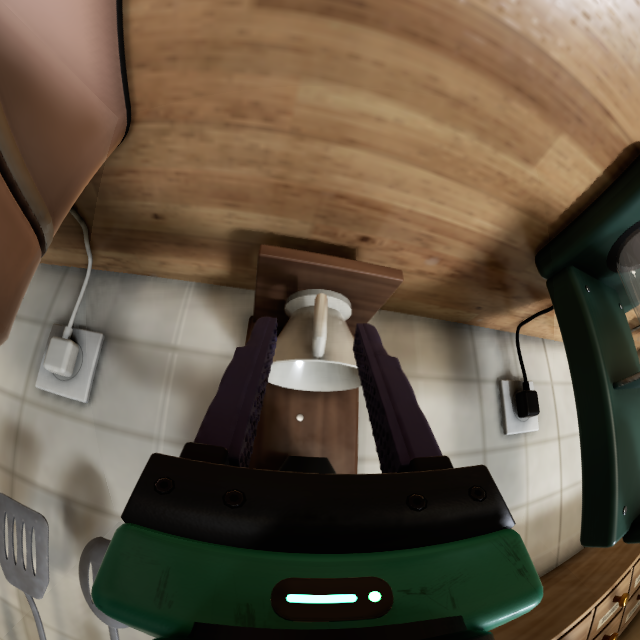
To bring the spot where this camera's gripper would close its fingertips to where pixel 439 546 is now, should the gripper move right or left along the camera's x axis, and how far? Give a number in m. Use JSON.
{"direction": "right", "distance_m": 0.024}

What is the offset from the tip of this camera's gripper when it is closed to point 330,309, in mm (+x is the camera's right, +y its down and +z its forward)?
(11, -17, 91)

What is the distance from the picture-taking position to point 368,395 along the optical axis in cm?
11.9

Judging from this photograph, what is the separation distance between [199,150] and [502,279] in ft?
1.120

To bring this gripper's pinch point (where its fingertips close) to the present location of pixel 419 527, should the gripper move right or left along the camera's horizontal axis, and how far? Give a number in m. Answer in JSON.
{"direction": "right", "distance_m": 0.021}

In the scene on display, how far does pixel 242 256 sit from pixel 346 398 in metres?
0.187

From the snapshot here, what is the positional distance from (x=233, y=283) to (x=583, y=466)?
1.368 ft

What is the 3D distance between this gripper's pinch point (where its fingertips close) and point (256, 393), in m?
0.072

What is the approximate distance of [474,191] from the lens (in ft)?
0.673

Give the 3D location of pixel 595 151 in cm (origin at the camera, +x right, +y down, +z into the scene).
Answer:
(21.9, -13.4, 13.7)

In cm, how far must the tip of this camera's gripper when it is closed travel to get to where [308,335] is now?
6.2

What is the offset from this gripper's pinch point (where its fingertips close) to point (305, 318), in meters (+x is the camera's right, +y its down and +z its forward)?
(-0.010, -0.009, 0.079)

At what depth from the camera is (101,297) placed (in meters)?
0.307

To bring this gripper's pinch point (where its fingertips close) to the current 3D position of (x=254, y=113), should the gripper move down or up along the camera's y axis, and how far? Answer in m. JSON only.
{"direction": "up", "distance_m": 0.143}

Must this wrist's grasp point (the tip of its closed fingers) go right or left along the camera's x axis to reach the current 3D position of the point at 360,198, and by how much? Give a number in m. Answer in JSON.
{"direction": "right", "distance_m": 0.035}

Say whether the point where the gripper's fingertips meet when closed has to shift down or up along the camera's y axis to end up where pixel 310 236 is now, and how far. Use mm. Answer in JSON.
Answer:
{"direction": "up", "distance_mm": 86}

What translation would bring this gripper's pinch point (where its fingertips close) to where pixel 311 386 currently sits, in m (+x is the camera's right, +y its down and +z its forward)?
(-0.006, 0.060, 0.128)

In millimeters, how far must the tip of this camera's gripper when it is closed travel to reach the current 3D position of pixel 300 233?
134

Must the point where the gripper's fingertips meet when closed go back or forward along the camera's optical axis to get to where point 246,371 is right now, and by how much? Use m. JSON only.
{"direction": "back", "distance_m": 0.059}

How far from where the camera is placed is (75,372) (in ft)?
0.832
